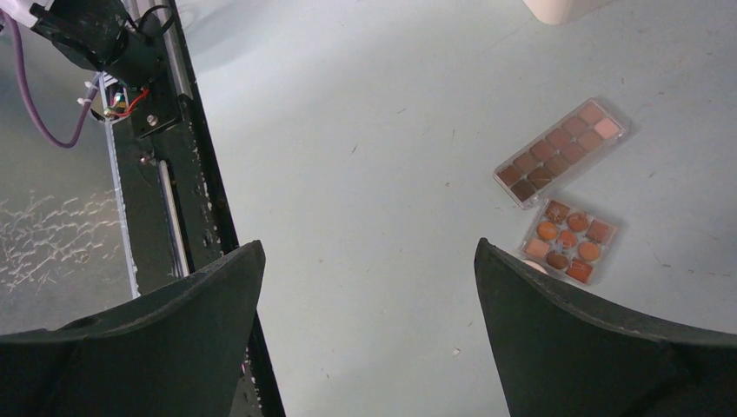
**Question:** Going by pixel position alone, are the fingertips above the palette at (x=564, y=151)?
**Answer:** no

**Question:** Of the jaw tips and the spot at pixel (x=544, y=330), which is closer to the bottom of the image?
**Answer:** the spot at pixel (x=544, y=330)

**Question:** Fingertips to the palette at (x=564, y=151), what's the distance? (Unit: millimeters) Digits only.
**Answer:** 316

